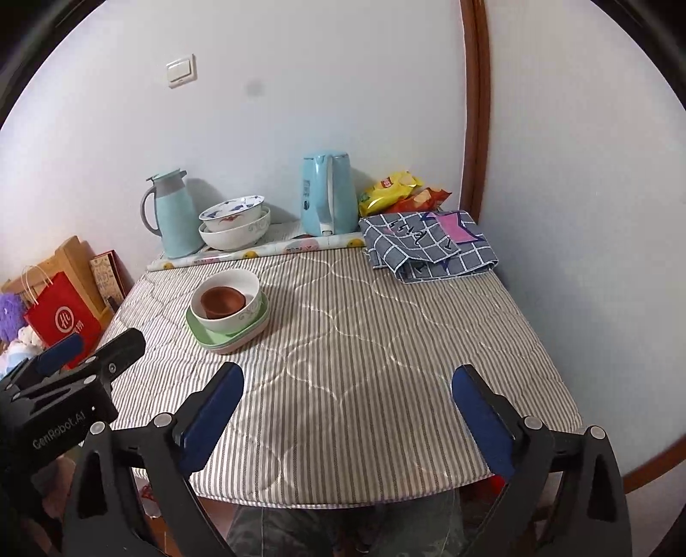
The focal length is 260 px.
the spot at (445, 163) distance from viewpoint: 27 in
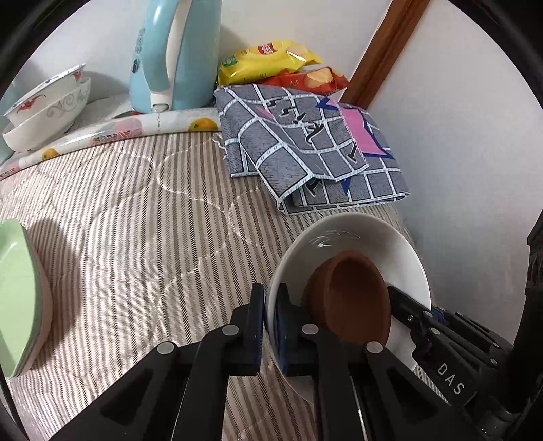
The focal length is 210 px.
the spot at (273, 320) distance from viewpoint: 4 in
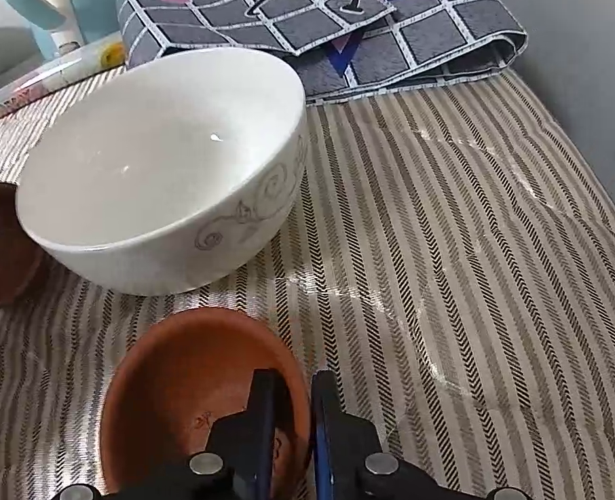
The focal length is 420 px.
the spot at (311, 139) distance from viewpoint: 9 in
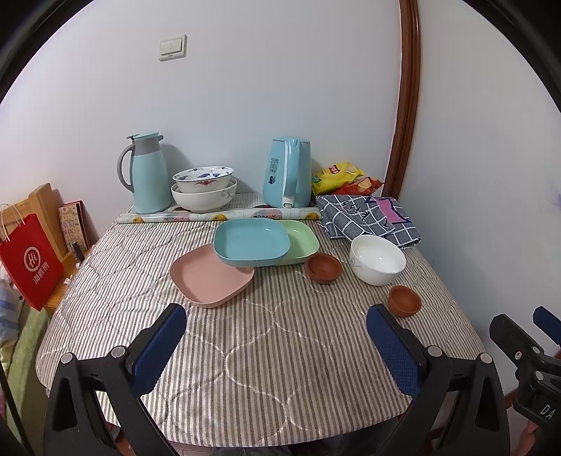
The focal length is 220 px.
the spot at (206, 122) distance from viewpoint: 23 in
